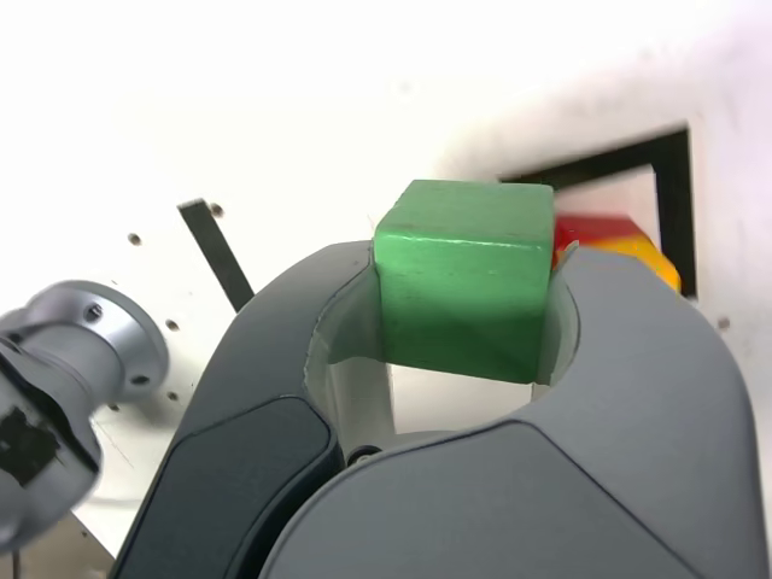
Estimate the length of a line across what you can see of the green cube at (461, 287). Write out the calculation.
True size ≈ 5.1 cm
Endpoints: (458, 373), (466, 182)
Apparent size = √((466 − 458)² + (373 − 182)²) = 191 px
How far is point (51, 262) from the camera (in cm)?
32.4
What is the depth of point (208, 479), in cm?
6.4
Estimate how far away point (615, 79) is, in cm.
23.2
